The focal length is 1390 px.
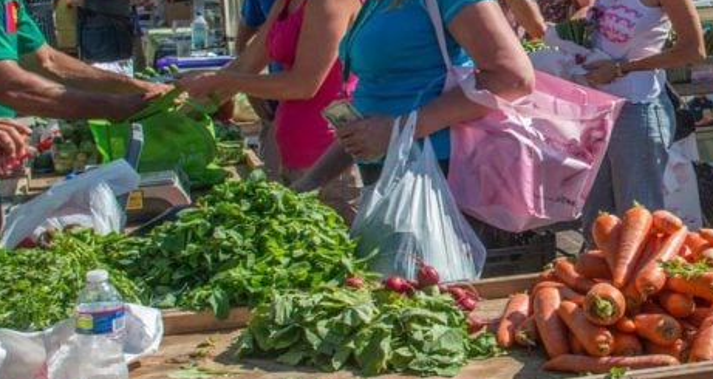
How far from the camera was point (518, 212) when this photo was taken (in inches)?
169

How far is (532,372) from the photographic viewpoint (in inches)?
136

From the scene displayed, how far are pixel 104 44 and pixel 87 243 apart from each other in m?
7.54

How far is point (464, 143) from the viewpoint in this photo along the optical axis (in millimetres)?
4228

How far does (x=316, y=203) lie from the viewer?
4.20 m

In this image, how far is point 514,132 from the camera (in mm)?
4236

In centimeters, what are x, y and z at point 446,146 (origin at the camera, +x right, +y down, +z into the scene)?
(28, -13, 426)

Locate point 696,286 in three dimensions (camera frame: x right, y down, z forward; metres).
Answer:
(0.90, 0.26, 3.61)

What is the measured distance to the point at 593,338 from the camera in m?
3.44

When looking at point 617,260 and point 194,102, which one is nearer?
point 617,260

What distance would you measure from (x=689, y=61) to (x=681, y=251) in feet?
6.32

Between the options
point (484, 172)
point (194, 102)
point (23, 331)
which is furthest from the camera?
point (194, 102)

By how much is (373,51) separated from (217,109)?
5.20 ft

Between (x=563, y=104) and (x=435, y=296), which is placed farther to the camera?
(x=563, y=104)

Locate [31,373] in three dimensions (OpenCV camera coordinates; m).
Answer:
(-0.77, 0.44, 3.40)

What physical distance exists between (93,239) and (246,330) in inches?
33.3

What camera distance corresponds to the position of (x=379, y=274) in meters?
3.95

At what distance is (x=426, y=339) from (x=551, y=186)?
112 cm

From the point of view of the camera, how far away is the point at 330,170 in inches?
188

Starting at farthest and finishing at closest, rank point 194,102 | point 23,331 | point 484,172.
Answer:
point 194,102 > point 484,172 > point 23,331

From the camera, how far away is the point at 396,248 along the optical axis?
4036 mm

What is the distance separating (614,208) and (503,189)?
5.06 feet

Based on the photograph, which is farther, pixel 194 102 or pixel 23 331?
pixel 194 102
